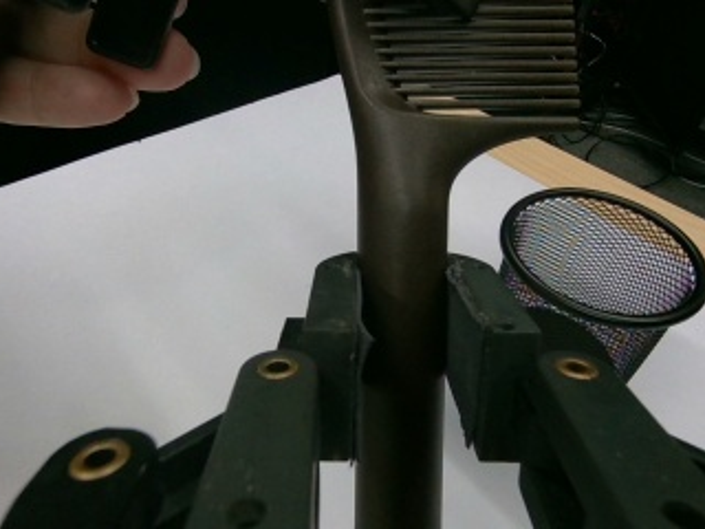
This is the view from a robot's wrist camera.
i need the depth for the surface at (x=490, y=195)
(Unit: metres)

Roughly 0.40 metres

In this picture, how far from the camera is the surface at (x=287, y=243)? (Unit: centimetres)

Roughly 36 centimetres

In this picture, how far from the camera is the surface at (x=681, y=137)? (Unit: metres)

Roughly 1.46 metres

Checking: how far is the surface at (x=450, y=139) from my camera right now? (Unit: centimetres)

Roughly 8 centimetres

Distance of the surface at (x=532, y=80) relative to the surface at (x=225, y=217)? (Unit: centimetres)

Roughly 33 centimetres

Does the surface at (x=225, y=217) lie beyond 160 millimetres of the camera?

Yes

